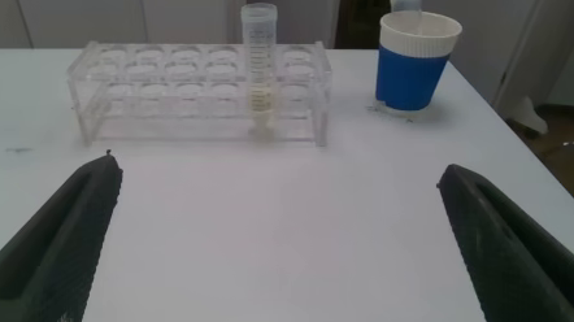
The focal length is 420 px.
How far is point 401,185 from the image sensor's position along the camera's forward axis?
378mm

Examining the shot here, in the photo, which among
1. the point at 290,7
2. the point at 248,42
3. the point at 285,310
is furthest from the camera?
the point at 290,7

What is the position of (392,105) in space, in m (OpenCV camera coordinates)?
(0.113, -0.059, 0.474)

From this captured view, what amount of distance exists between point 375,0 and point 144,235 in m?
2.78

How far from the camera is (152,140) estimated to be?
0.41 m

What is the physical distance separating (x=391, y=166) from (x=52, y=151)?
1.062ft

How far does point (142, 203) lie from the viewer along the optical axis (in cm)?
33.8

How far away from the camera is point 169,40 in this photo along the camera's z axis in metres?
1.30

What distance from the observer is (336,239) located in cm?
31.9

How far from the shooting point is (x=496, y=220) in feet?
0.33

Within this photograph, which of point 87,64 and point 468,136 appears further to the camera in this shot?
point 468,136

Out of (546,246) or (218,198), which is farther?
(218,198)

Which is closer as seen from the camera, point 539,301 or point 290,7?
point 539,301

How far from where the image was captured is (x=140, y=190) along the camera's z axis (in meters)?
0.35

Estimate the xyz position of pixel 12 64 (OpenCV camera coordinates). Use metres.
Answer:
(-0.373, -0.133, 0.547)

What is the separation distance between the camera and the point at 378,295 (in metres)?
0.28

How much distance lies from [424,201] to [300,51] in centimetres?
19.1

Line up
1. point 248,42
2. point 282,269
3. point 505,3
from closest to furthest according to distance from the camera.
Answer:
point 282,269 → point 248,42 → point 505,3

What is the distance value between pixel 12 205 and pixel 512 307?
36.2 cm

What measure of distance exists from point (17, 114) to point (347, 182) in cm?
36.5

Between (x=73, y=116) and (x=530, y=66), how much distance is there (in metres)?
1.70

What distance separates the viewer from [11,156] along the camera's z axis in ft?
1.25

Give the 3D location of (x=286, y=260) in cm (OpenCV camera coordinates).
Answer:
(-0.1, 7.1, 29.9)
